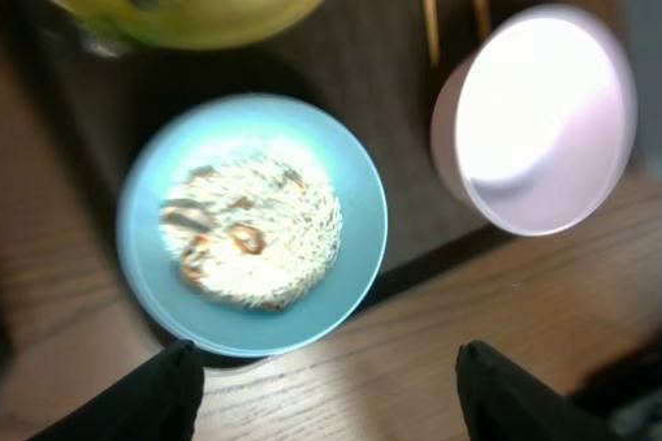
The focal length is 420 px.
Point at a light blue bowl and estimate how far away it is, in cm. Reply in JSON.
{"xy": [249, 120], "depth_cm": 21.5}
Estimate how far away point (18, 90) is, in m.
0.19
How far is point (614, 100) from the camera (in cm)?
24.7
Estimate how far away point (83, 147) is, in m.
0.21
